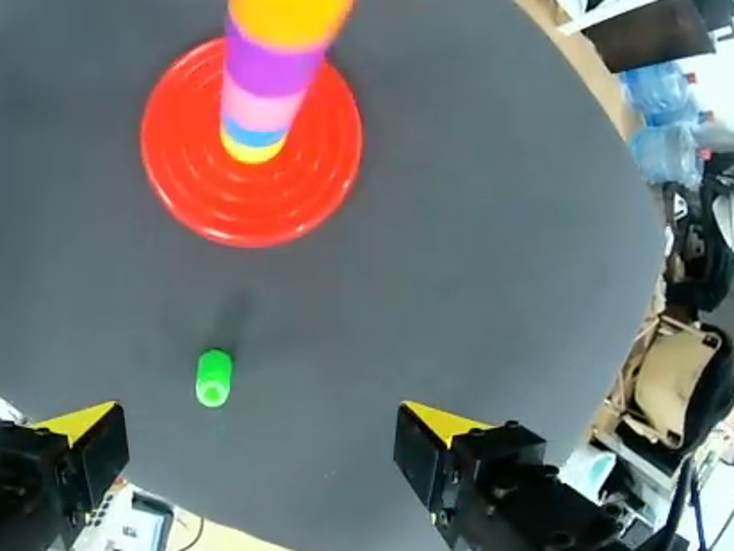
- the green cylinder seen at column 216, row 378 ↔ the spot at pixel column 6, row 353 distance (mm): 219
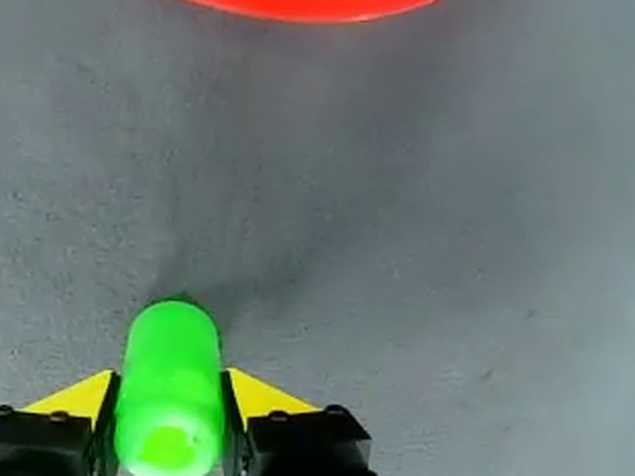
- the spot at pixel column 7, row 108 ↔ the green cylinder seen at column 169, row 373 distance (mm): 102
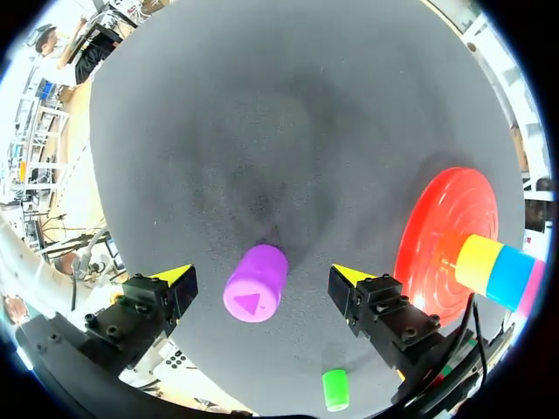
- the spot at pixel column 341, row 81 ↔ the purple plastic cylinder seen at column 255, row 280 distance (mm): 155
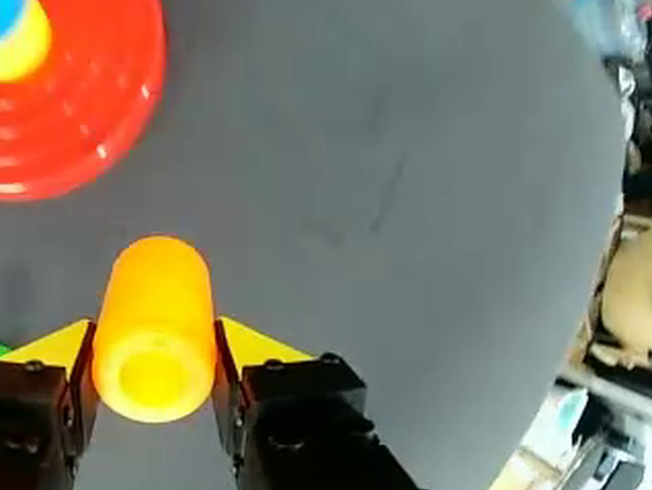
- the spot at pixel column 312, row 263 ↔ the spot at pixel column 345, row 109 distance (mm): 99
